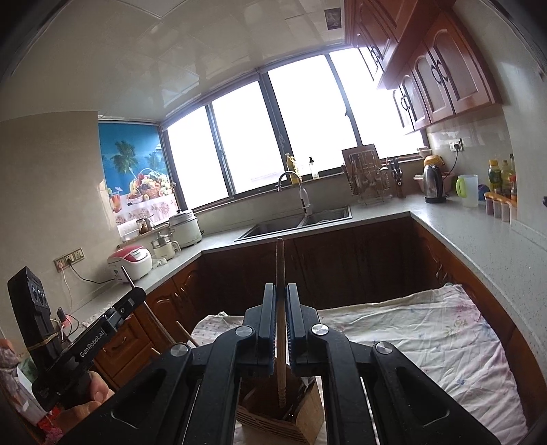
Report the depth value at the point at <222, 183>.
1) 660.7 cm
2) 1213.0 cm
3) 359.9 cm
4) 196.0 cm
4)
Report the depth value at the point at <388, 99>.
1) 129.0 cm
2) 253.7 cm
1)
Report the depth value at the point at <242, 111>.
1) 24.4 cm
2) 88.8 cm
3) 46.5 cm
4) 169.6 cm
4)
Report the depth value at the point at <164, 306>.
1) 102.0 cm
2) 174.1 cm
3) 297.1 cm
1)
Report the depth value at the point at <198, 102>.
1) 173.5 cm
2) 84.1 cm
1)
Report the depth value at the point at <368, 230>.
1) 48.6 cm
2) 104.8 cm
2)
